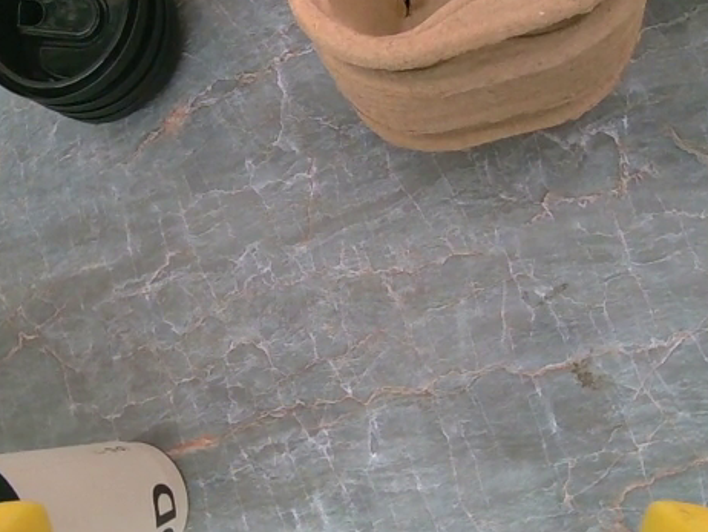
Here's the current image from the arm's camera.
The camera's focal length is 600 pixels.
**Question:** If someone said the camera shows the coffee on the gripper's right, would you agree or disagree?
**Answer:** Disagree

**Question:** If a pan meant to centre the coffee went the wrong way, which edge of the view would the coffee drift toward, right or left?
**Answer:** Left

**Question:** Suppose the pulp cup carrier gets bumped leftward in the photo. Does that move it toward the centre?
**Answer:** Yes

**Question:** With depth measured from the camera, does `depth(the pulp cup carrier) > depth(the coffee)` hold?
**Answer:** No

**Question:** Would the pulp cup carrier need a longer hook than the coffee to pull it in to the camera?
**Answer:** No

